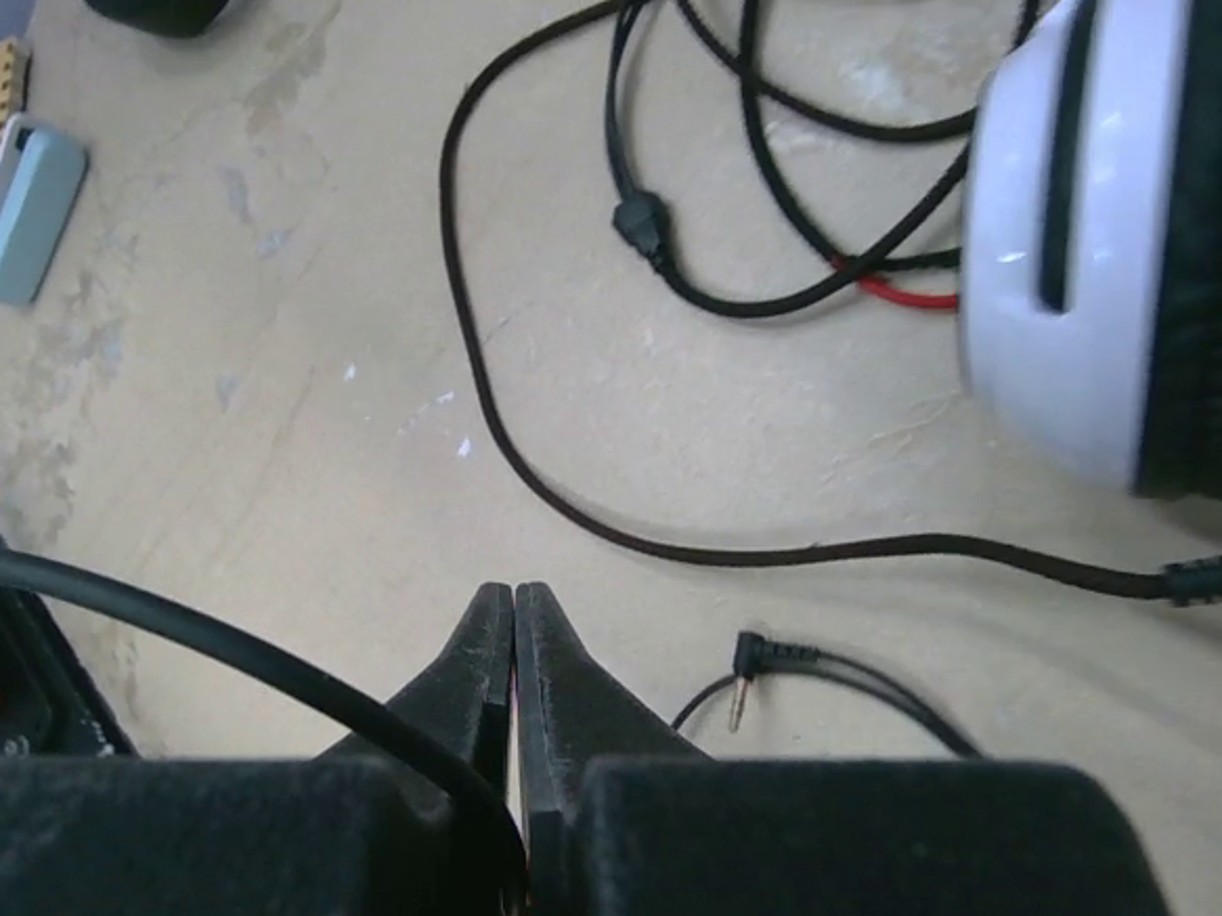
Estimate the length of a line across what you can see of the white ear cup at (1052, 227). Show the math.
Physical span ≈ 3.3 cm
Edges: (964, 218), (1162, 240)
Span in pixels = √((1162 − 964)² + (240 − 218)²) = 199 px
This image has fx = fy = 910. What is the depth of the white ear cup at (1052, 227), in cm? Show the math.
Distance from the camera = focal length × physical span ÷ span in pixels = 910 × 3.3 ÷ 199 = 15.1 cm
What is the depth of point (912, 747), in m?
0.236
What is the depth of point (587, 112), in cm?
31.1
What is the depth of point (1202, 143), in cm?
12.6
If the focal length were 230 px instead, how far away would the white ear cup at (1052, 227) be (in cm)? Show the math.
Distance from the camera = focal length × physical span ÷ span in pixels = 230 × 3.3 ÷ 199 = 3.8 cm
